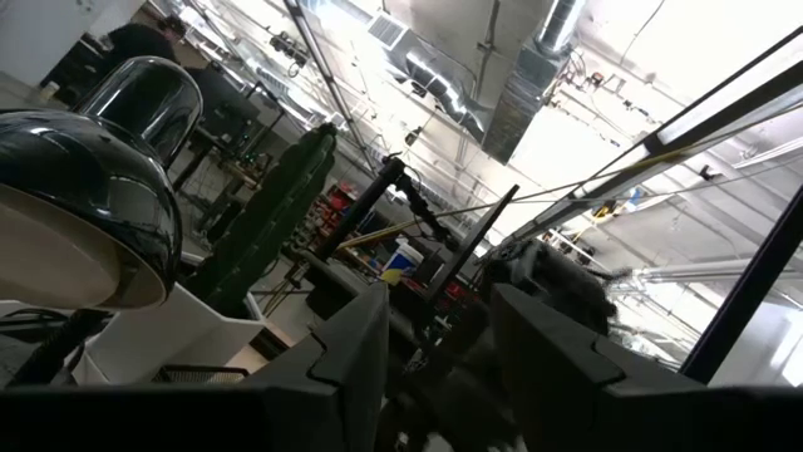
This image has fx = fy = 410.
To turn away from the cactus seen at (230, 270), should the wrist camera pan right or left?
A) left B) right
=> B
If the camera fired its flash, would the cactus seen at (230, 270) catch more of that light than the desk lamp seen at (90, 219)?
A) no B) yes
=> A
